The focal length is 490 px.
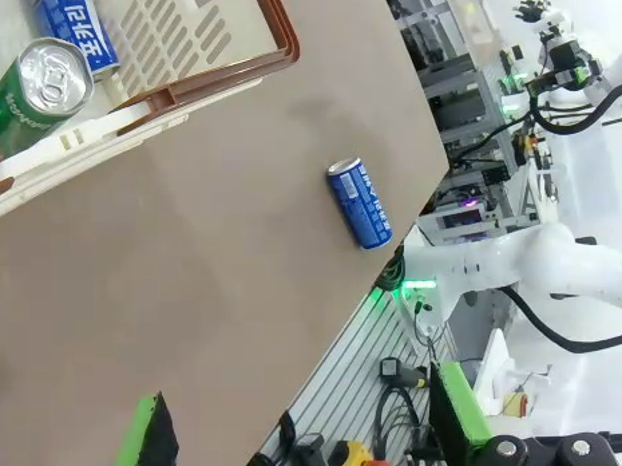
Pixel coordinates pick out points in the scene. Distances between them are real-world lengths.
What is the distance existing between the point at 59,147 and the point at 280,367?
1.424 ft

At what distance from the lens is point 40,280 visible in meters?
0.36

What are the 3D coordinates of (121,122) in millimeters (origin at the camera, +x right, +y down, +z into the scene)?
(-88, -52, 209)

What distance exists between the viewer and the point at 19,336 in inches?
13.04

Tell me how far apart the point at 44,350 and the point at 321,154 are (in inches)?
18.90

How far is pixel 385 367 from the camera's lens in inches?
39.61

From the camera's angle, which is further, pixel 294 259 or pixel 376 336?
pixel 376 336

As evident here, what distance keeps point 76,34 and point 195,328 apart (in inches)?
11.96

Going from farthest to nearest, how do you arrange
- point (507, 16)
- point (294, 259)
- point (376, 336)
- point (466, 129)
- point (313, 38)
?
1. point (507, 16)
2. point (466, 129)
3. point (376, 336)
4. point (313, 38)
5. point (294, 259)

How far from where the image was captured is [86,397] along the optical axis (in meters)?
0.37

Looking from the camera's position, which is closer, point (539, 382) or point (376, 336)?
point (376, 336)

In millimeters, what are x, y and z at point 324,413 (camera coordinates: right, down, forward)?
(26, 324, 834)

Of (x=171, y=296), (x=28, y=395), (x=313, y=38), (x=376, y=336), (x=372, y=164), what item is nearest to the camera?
(x=28, y=395)

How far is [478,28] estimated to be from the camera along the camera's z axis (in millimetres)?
2504

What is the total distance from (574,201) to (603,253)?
7.404 ft

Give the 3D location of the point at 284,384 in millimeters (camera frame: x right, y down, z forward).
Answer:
(-31, 182, 562)

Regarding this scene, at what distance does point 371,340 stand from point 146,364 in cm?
64.6

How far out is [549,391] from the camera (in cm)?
126.2

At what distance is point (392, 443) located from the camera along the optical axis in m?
0.99

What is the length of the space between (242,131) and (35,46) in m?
0.35

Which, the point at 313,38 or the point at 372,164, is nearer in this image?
the point at 313,38

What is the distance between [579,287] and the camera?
0.88 meters

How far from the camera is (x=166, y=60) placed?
374 millimetres
